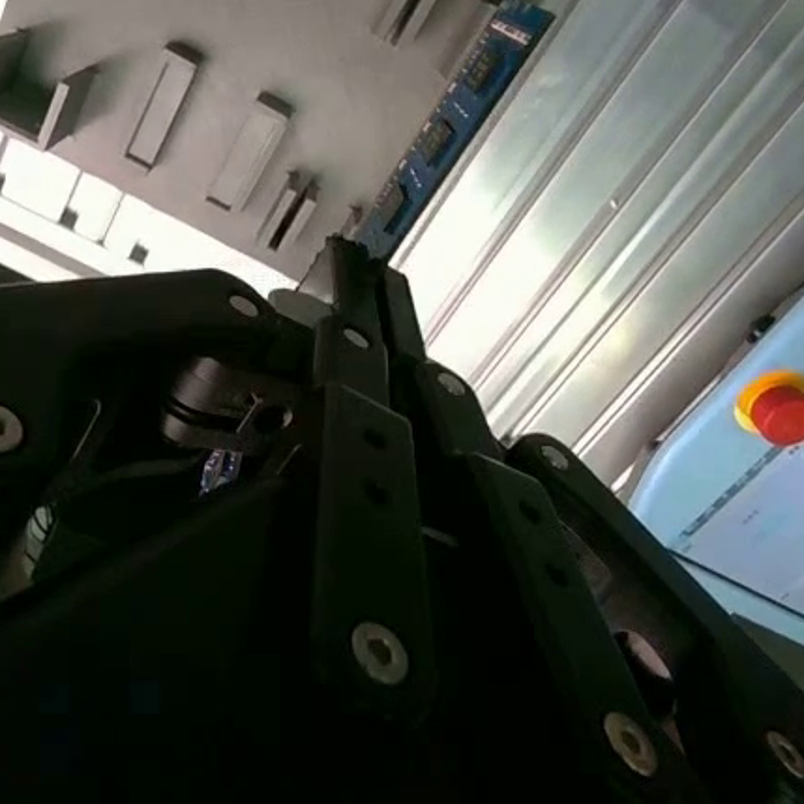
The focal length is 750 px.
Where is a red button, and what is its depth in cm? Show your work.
Location: (786, 415)
Edges: (767, 440), (803, 392)
Apparent size = sqrt((803 - 767)**2 + (440 - 392)**2) = 60 px
Real size ~ 2.8 cm
Depth = focal length * real size / apparent size = 750 * 2.8 / 60 = 35.0 cm
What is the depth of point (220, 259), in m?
0.390
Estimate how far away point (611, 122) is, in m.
0.351
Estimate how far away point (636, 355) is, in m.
0.411
